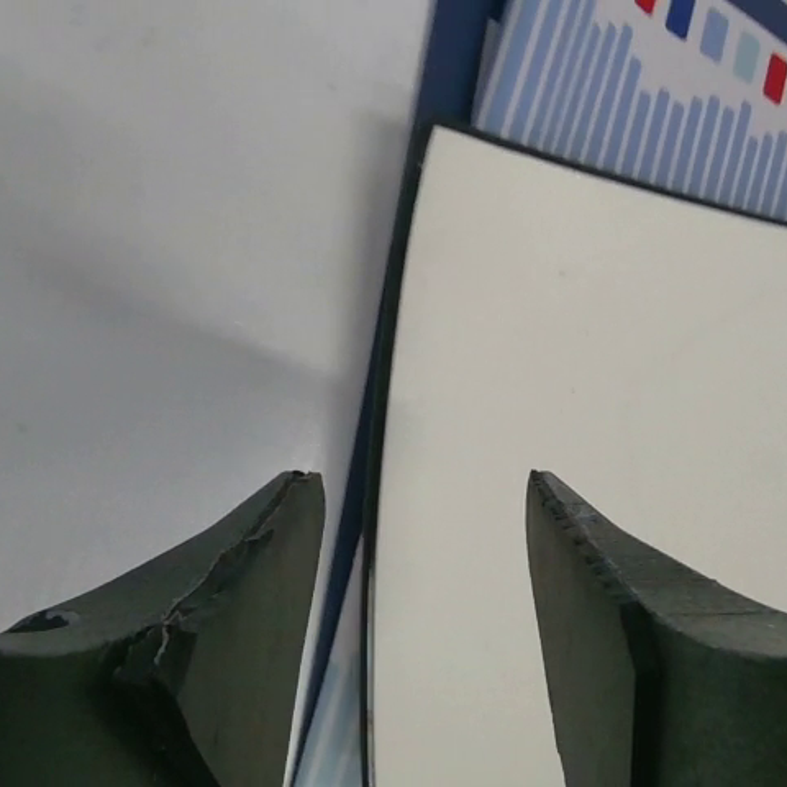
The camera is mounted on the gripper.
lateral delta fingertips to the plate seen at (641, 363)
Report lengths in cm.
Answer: right: 8.6cm
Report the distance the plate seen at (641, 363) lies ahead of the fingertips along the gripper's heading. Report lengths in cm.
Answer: ~11.2cm
